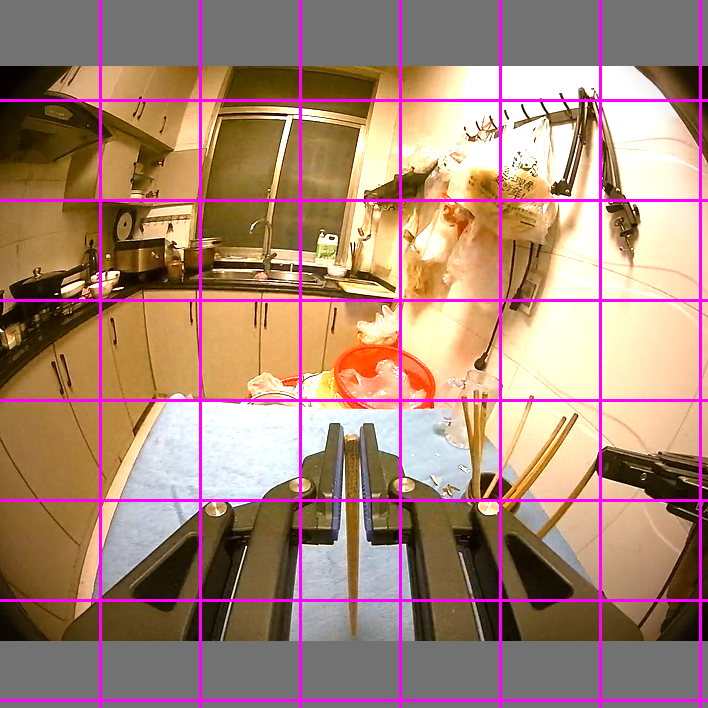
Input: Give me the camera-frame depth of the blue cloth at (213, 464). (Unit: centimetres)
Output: About 37 cm.
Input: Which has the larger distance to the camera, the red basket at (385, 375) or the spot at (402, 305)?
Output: The spot at (402, 305).
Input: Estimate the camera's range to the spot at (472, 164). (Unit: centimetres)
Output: About 43 cm.
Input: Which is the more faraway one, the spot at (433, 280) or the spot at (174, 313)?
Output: The spot at (174, 313).
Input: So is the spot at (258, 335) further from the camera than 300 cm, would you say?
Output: No.
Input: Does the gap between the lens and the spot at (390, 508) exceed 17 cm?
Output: No.
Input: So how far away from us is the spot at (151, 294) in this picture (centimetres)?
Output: About 115 cm.
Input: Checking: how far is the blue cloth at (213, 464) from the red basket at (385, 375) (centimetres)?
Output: About 55 cm.
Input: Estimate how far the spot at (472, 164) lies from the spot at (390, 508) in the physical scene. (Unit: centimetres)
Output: About 64 cm.
